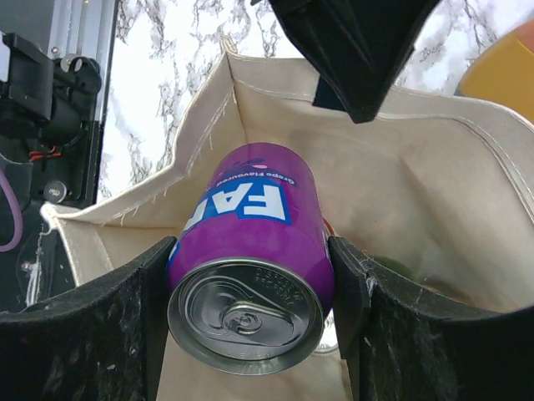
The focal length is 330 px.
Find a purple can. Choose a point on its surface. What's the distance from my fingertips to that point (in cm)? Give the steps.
Where the fingertips would meet: pixel (253, 242), depth ≈ 14.9 cm
Purple can: pixel (251, 273), depth ≈ 10.3 cm
Forward = object depth − fingertip depth = 10.3 − 14.9 = -4.6 cm
Right of the fingertips ≈ 0.1 cm
Down from the fingertips ≈ 0.4 cm
Distance = √(forward² + right² + down²) = √((-4.6)² + 0.1² + 0.4²) = 4.6 cm
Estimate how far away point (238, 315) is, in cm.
10.9
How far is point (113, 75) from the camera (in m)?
0.455
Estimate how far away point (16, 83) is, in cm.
30.8
